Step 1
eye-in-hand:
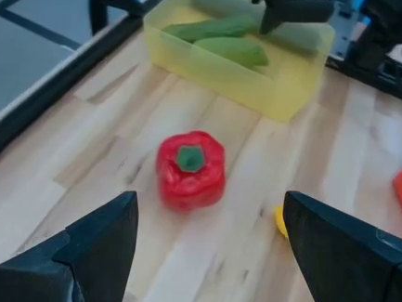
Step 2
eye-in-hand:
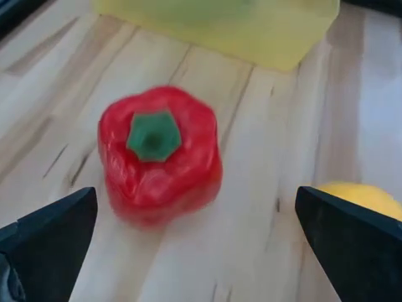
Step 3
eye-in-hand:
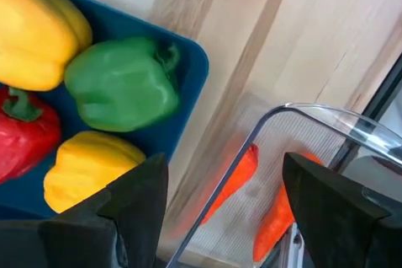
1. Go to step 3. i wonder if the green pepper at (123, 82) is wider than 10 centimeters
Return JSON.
{"value": false}
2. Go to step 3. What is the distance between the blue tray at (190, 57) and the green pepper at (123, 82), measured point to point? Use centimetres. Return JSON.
{"value_cm": 5.8}
